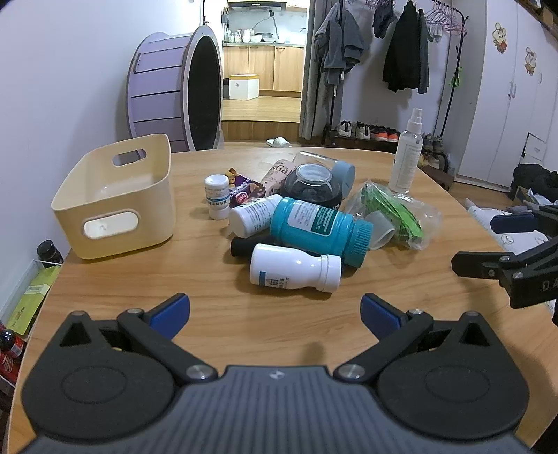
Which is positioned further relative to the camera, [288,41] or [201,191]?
[288,41]

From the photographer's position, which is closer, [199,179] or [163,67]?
[199,179]

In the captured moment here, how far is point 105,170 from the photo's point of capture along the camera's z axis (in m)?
0.333

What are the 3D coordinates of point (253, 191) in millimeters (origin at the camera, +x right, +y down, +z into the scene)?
(-26, -51, 303)

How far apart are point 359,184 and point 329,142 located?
5.171ft

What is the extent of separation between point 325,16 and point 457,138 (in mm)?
1365

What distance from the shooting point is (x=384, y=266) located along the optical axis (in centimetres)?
24.4

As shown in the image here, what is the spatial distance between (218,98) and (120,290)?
162.9 centimetres

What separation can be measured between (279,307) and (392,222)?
15.3cm

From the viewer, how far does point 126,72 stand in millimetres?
935

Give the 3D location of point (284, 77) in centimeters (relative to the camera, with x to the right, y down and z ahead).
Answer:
(10.2, -203.6, 292.2)

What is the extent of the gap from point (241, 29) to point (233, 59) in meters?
0.592

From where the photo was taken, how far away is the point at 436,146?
1.722 meters

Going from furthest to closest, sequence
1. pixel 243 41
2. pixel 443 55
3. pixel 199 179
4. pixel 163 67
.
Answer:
1. pixel 243 41
2. pixel 443 55
3. pixel 163 67
4. pixel 199 179

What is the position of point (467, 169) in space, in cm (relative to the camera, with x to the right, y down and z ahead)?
(152.5, -52.0, 162.2)

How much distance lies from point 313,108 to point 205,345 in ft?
6.402

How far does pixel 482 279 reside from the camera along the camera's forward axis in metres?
0.226

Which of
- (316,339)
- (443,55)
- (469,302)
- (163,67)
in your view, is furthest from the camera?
(443,55)

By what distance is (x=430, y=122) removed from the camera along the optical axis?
1840 millimetres

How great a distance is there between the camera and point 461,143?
5.065 ft

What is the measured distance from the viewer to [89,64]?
2.150 ft

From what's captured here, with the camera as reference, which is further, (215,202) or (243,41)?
(243,41)

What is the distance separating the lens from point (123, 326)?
7.8 centimetres
